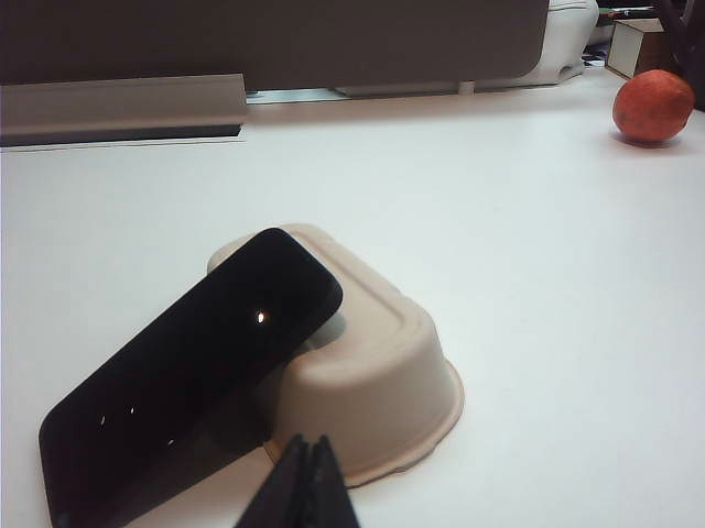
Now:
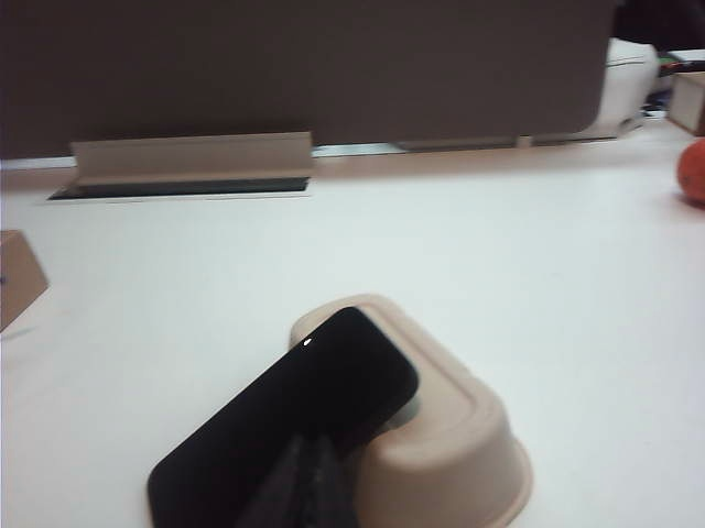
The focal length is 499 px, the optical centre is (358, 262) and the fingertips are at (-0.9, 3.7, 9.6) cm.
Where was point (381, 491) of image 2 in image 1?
[300, 413]
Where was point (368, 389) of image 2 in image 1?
[287, 308]
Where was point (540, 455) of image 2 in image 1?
[471, 376]
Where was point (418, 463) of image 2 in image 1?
[338, 380]
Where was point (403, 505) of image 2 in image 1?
[324, 427]
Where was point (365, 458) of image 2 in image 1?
[283, 379]
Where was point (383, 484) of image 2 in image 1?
[302, 406]
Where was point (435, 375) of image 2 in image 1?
[363, 296]
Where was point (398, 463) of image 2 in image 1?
[318, 382]
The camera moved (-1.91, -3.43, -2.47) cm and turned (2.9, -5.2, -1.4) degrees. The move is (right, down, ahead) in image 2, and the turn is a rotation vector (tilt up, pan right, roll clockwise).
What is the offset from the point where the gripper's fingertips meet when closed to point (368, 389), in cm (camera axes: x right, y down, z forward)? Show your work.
In image 1: (287, 308)
Lens distortion: small
Without the rotation = (287, 308) rotated by (-2.9, 5.2, 1.4) degrees = (331, 332)
Parallax in y = 332 − 389 = -57 px
Pixels from centre = 332 − 262 = 70 px
Depth = (focal length × move down − pixels from centre × move ahead) / parallax = (499 × (-3.43) − 70 × (-2.47)) / (-57) = (-1711.57 − (-172.9)) / (-57) = -1538.67 / (-57) = 27.0 cm
Right of the camera = (x − centre x) × depth / focal length = (368 − 358) × 27.0 / 499 = 0.5 cm
Down from the camera = (y − centre y) × depth / focal length = (389 − 262) × 27.0 / 499 = 6.9 cm
From the fingertips = (right, down, depth) − fingertips = (0.5, 6.9, 27.0) − (-0.9, 3.7, 9.6) = (1.4, 3.2, 17.4) cm
Between the fingers? no
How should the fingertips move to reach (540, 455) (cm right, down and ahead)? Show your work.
In image 1: (471, 376)
Lens distortion: small
Without the rotation = (471, 376) rotated by (-2.9, 5.2, 1.4) degrees = (518, 410)
Parallax in y = 410 − 455 = -45 px
Pixels from centre = 410 − 262 = 148 px
Depth = (focal length × move down − pixels from centre × move ahead) / parallax = (499 × (-3.43) − 148 × (-2.47)) / (-45) = (-1711.57 − (-365.56)) / (-45) = -1346.01 / (-45) = 29.9 cm
Right of the camera ≈ 10.7 cm
Down from the camera ≈ 11.5 cm
From the fingertips = (right, down, depth) − fingertips = (10.7, 11.5, 29.9) − (-0.9, 3.7, 9.6) = (11.6, 7.8, 20.3) cm
Between the fingers? no
